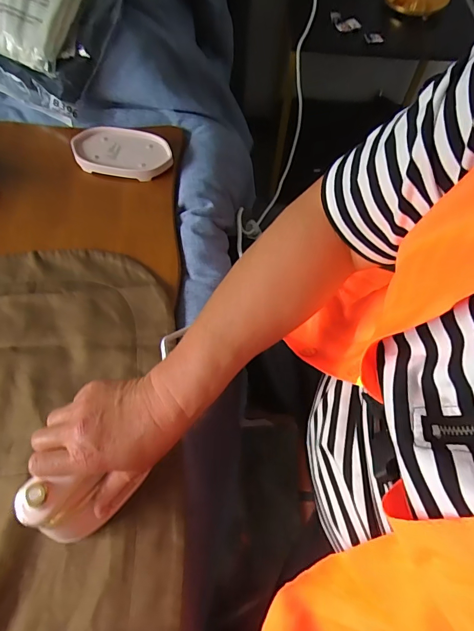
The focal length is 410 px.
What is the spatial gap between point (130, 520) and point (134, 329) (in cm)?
22.2

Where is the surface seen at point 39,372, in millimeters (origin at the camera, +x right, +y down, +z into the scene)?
(-239, 68, 495)

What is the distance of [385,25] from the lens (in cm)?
100.0

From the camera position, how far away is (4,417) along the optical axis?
466 millimetres

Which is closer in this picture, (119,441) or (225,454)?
(119,441)

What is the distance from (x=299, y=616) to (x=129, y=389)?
0.817 ft

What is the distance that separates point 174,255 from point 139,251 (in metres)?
0.05

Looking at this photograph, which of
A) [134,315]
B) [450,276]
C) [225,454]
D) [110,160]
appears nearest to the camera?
[450,276]

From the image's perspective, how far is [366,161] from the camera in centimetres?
29.2

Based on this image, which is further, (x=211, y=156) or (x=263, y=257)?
(x=211, y=156)

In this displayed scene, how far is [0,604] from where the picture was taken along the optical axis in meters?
0.38

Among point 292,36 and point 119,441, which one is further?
point 292,36

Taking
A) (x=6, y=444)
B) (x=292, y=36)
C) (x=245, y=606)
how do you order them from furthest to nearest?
(x=292, y=36) → (x=245, y=606) → (x=6, y=444)

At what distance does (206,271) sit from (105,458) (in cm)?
30.8

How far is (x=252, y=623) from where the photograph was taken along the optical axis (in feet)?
2.51

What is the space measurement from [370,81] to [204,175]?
816 millimetres

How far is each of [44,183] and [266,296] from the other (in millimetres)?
515

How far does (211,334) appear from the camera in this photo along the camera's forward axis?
353 millimetres

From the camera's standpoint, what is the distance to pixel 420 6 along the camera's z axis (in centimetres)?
97.1

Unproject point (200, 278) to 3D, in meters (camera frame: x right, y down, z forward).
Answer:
(-0.051, -0.052, 0.574)

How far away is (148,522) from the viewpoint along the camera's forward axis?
0.43 metres

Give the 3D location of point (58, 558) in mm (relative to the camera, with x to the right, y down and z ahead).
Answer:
(-177, 241, 407)

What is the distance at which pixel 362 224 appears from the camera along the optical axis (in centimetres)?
30.7
